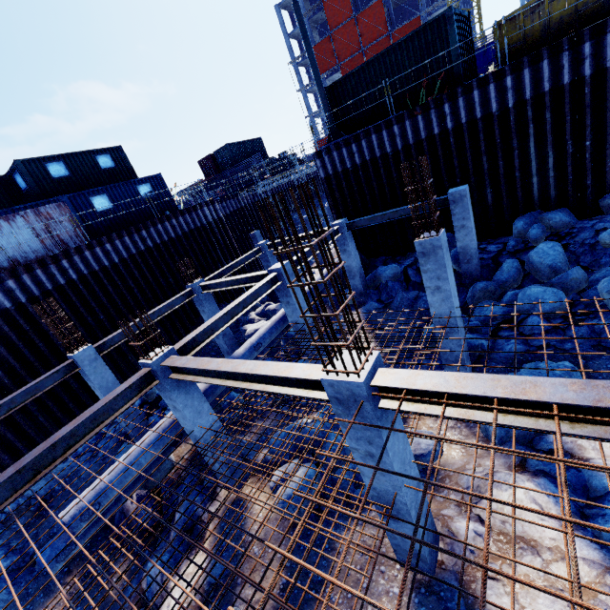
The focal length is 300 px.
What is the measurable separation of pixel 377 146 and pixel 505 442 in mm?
12371

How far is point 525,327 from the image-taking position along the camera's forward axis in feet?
30.5

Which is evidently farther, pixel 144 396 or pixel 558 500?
pixel 144 396

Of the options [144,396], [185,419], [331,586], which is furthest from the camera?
[144,396]

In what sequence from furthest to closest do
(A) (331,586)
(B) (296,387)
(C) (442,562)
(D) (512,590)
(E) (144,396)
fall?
(E) (144,396) → (C) (442,562) → (B) (296,387) → (D) (512,590) → (A) (331,586)

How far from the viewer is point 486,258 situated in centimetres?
1230

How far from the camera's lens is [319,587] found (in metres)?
5.64

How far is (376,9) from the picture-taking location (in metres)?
40.2

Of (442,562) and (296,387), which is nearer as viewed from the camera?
(296,387)

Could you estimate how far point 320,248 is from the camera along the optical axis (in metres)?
3.16

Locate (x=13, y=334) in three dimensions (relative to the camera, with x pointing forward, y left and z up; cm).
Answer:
(1195, 1140, -114)

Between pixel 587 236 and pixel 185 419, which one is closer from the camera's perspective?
pixel 185 419

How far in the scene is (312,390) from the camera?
4.57 meters

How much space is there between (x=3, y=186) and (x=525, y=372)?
26154mm

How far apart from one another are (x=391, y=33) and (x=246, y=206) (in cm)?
3570

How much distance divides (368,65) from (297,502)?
16.8 meters

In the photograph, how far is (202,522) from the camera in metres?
7.93

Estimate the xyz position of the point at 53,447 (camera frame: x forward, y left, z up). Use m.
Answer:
(5.38, 4.43, -2.51)

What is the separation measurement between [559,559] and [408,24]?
54.0 metres

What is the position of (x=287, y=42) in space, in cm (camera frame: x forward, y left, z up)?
(4919, 284, 4235)

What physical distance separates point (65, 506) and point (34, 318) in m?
7.32

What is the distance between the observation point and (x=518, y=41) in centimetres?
1152

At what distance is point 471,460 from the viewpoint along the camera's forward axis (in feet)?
22.5
